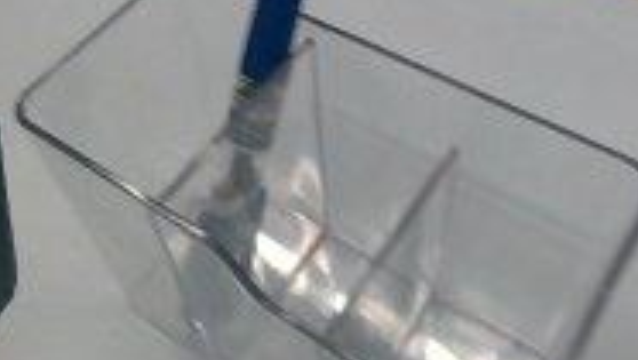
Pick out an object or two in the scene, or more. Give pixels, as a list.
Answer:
- blue pen (272, 25)

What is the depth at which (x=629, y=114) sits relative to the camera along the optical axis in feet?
0.920

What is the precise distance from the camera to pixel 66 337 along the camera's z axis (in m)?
0.244

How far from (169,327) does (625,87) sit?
19.1 centimetres

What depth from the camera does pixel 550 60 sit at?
0.297 m

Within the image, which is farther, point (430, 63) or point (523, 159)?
point (430, 63)

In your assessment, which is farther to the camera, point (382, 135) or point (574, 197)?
point (382, 135)

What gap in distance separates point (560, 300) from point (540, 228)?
22 millimetres

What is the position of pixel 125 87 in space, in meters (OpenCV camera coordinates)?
(-0.050, -0.024, 0.190)

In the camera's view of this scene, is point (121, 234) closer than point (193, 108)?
Yes

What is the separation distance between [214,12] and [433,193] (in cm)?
7.5

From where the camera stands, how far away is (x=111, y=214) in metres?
0.174

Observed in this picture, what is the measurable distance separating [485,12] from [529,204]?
0.535 feet

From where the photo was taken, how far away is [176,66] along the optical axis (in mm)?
200

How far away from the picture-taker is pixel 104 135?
19.0cm

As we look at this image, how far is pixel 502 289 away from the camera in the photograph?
0.202 m

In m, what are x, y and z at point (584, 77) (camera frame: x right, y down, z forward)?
(0.104, -0.041, 0.292)

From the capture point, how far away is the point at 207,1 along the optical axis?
0.628ft
